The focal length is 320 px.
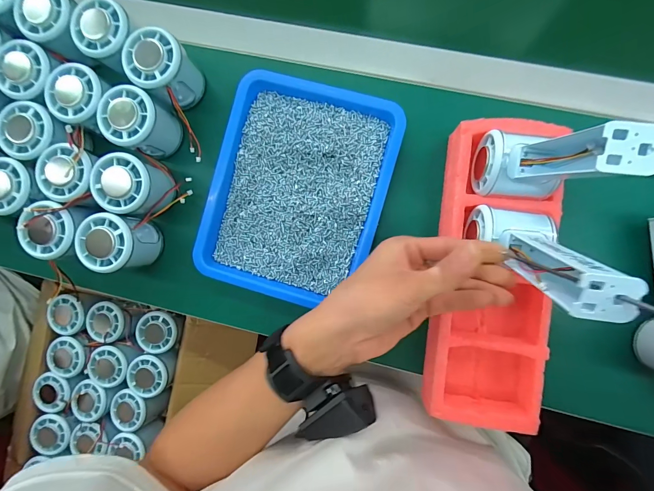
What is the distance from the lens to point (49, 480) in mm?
221

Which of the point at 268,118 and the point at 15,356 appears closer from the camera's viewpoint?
the point at 268,118

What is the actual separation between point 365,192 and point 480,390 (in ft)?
0.735

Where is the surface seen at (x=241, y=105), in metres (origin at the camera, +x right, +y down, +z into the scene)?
(-0.088, -0.143, 0.326)

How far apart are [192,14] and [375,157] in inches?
9.93

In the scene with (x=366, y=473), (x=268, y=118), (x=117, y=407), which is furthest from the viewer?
(x=117, y=407)

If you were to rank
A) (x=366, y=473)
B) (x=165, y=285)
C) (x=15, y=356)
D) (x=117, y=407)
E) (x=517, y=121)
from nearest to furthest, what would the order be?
(x=366, y=473)
(x=517, y=121)
(x=165, y=285)
(x=117, y=407)
(x=15, y=356)

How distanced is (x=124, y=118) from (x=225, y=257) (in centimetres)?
16.0

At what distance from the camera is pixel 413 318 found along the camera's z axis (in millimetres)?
262

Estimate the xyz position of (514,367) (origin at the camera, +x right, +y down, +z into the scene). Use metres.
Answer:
(0.185, 0.120, 0.313)

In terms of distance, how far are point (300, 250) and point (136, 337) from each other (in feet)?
0.934

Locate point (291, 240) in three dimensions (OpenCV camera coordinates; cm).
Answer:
(-3.7, -0.5, 33.2)

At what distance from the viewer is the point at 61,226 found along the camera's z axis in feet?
1.003

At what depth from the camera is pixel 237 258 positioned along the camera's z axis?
0.341 meters

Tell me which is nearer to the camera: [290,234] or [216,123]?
[290,234]

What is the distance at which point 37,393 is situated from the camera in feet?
1.480

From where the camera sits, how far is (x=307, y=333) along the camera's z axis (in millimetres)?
245

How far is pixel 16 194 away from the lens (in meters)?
0.305

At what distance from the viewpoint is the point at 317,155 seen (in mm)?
328

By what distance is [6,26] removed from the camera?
32.0cm

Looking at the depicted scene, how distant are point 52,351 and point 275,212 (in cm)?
39.1

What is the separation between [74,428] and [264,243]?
41.3cm

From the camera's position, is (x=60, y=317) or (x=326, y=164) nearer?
(x=326, y=164)
